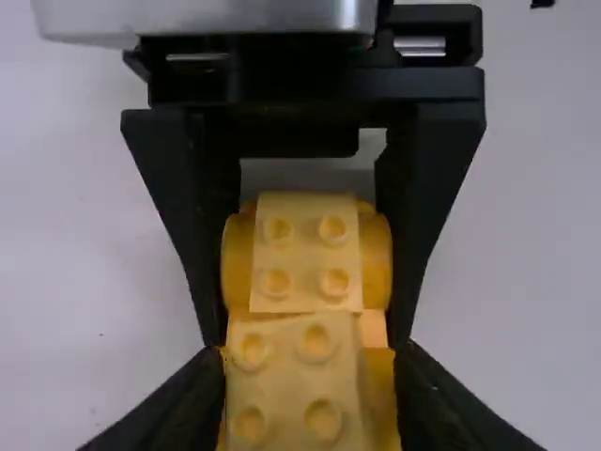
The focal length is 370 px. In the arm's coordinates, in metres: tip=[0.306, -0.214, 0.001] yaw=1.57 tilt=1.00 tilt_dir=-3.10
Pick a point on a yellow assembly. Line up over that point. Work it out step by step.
Yellow assembly: pixel (297, 362)
Where the gripper would land: (310, 362)
Offset right in the picture: about -0.002 m
Offset up in the picture: about -0.002 m
Picture right, in the arm's axes = (cos(yaw), sin(yaw)) = (cos(1.57), sin(1.57)) = (0.001, 1.000)
Picture up, in the arm's axes = (-sin(yaw), cos(yaw)) = (-1.000, 0.001)
Move = offset right * picture right + offset up * picture up = -0.002 * (0.001, 1.000) + (-0.002) * (-1.000, 0.001) = (0.002, -0.002) m
Goal = tip + move = (0.306, -0.214) + (0.002, -0.002) = (0.308, -0.216) m
Distance to move = sqrt(0.002^2 + (-0.002)^2) = 0.003 m
Already lined up (within 0.02 m)? 0.003 < 0.02, so yes
